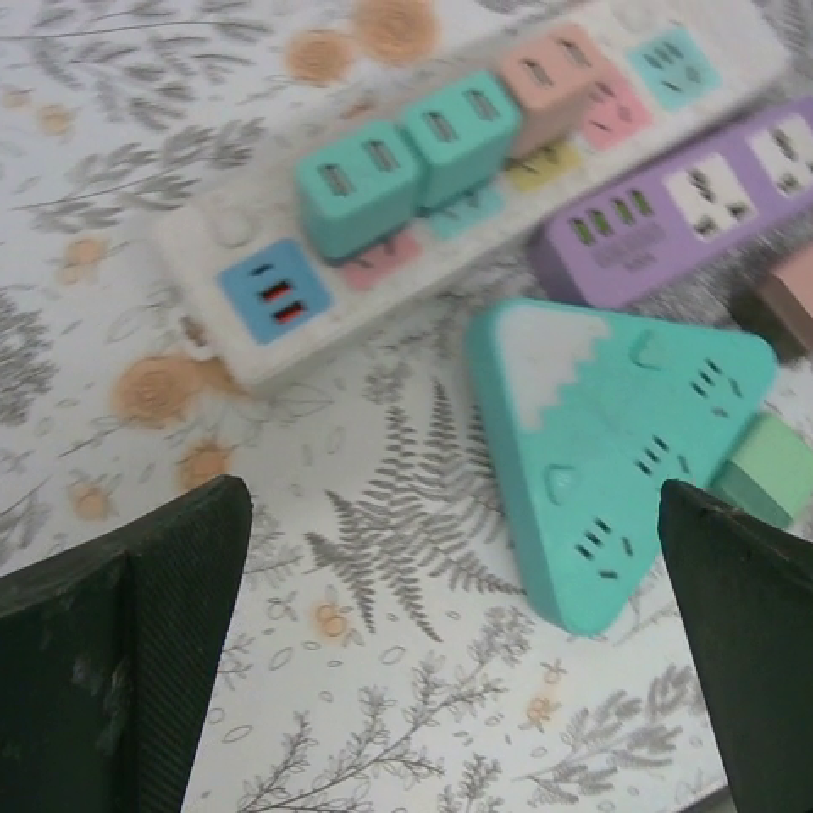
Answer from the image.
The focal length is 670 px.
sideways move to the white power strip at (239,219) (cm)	left: 8.5
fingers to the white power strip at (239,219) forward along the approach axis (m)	0.143
